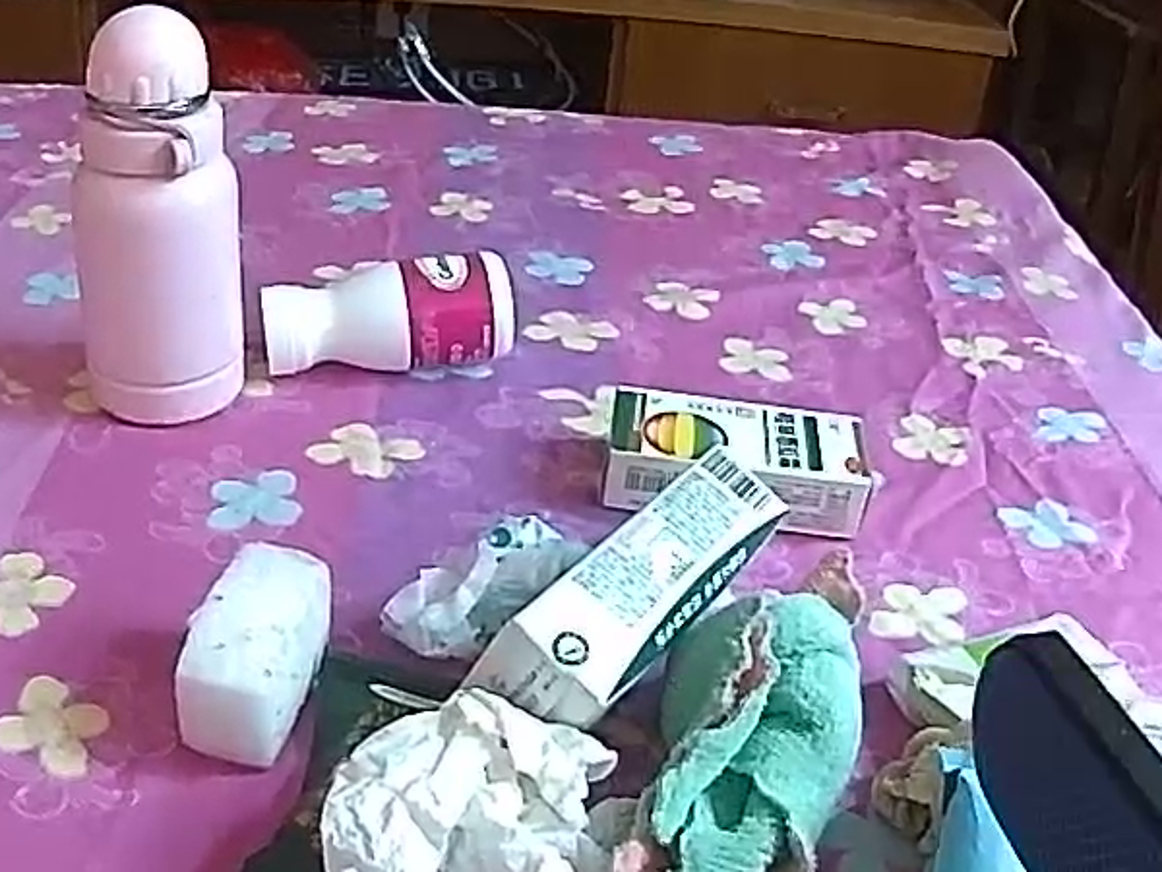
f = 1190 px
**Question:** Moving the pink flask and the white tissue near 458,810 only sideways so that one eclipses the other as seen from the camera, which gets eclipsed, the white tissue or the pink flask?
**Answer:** the pink flask

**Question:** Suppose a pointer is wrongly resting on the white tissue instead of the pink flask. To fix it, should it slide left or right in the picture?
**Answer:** left

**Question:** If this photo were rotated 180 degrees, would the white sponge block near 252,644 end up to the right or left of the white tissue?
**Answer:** right

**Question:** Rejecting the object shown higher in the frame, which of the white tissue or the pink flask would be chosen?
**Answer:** the white tissue

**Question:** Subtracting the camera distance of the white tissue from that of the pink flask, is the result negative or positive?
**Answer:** positive

